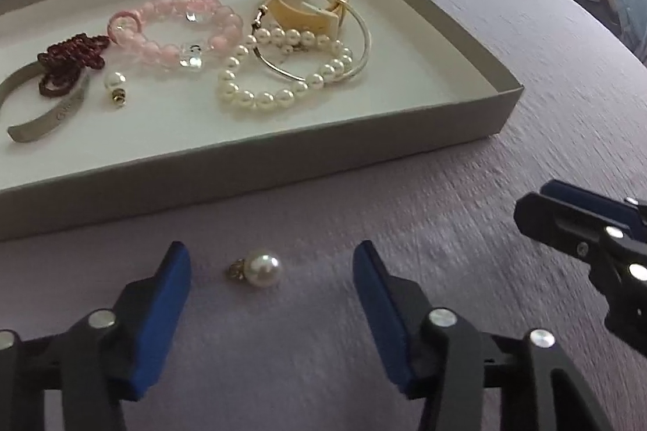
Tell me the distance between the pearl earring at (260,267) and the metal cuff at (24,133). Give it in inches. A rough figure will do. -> 5 in
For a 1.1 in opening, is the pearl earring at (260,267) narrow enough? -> yep
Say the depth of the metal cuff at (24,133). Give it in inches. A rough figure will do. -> 6 in
